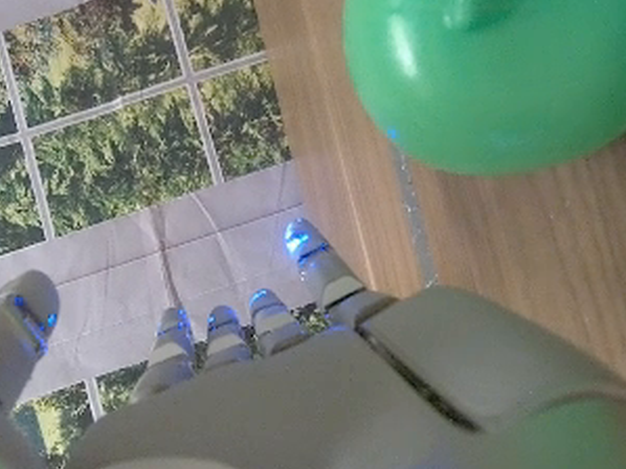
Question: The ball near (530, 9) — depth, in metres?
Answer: 0.101 m

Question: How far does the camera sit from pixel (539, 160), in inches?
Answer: 4.6 in

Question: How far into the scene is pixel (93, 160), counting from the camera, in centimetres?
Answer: 48.4 cm

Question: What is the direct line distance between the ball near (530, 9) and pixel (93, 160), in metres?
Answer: 0.478 m

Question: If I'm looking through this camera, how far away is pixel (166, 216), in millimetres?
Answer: 496 mm

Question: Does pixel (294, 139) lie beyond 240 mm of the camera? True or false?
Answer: true

